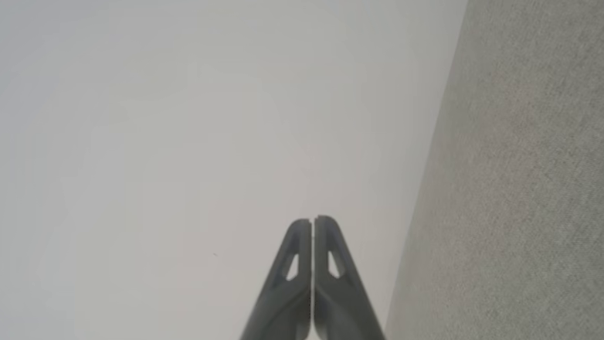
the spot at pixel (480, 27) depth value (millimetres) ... 308
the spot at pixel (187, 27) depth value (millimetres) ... 525
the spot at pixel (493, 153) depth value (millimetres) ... 270
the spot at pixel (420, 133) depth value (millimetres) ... 625
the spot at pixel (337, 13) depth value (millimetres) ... 526
